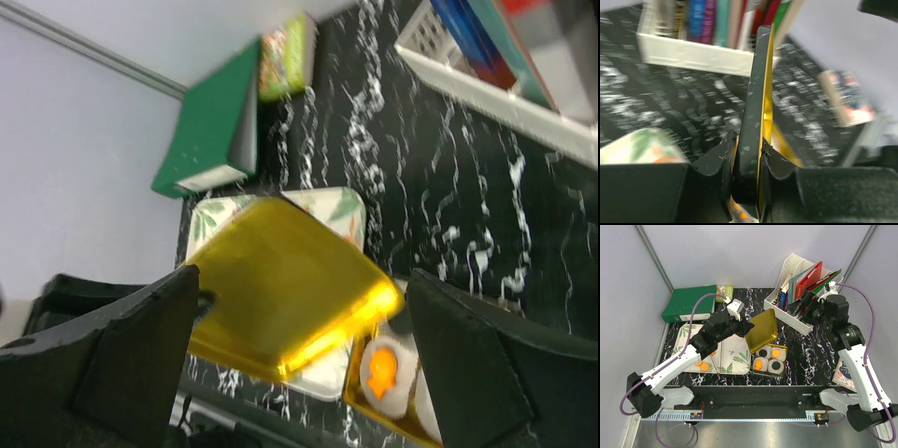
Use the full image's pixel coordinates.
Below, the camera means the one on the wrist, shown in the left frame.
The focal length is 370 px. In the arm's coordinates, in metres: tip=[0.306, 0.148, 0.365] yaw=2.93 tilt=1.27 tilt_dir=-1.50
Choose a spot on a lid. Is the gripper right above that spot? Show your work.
Lid: at (280, 290)
Where the gripper would land: (511, 313)
Gap right in the picture: about -0.118 m
Gap up in the picture: about 0.015 m
Picture right, in the arm's axes = (cos(yaw), sin(yaw)) = (cos(2.93), sin(2.93)) = (-0.978, 0.210)
Picture up, in the arm's axes = (-sin(yaw), cos(yaw)) = (-0.210, -0.978)
Move = gap right * picture right + gap up * picture up = -0.118 * (-0.978, 0.210) + 0.015 * (-0.210, -0.978) = (0.112, -0.039) m
New position = tip + move = (0.306, 0.148) + (0.112, -0.039) = (0.418, 0.109) m
Distance to move = sqrt(0.112^2 + (-0.039)^2) = 0.119 m
Lined up (within 0.02 m)? 0.119 >= 0.02, so no
